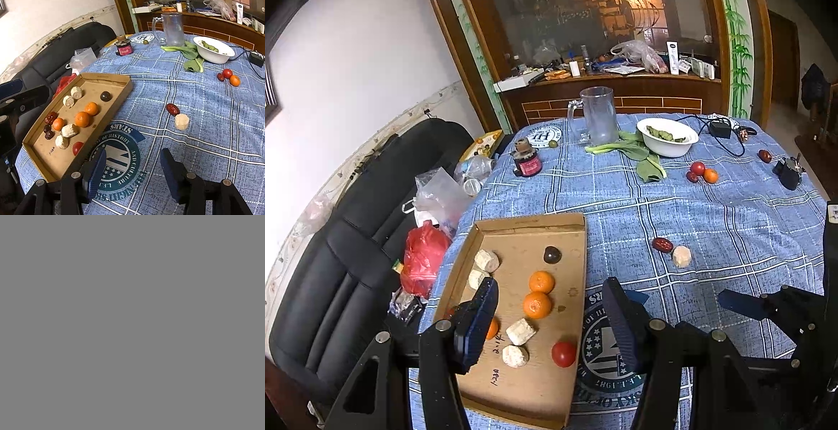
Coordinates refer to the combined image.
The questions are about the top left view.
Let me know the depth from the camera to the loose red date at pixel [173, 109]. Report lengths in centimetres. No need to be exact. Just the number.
24
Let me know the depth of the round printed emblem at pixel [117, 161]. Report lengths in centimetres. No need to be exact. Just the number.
21
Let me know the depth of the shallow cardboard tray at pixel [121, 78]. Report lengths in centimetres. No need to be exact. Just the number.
33
